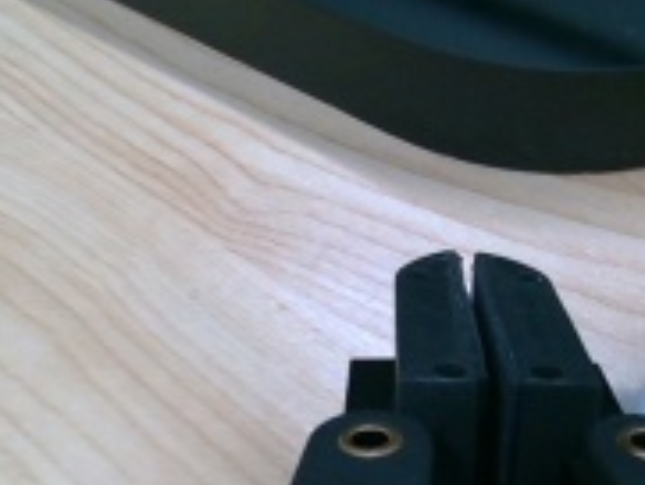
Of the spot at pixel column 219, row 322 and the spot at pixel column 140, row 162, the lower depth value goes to the spot at pixel column 219, row 322.
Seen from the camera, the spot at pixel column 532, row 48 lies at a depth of 20.0cm.
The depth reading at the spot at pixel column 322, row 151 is 18.9cm.
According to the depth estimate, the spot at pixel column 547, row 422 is 7.3cm from the camera.
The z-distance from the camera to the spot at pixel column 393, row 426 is 7.2cm.
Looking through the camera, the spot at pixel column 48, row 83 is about 22.0cm away.
